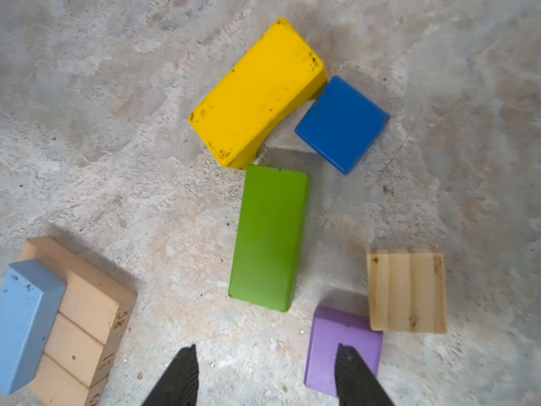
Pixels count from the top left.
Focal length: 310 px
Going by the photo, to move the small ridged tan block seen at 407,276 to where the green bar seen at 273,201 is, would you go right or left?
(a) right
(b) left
b
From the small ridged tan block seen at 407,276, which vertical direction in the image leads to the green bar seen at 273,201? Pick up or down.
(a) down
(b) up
b
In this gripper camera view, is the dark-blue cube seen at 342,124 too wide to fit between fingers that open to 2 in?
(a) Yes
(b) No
b
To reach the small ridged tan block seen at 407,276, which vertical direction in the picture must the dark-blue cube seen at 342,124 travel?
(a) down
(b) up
a
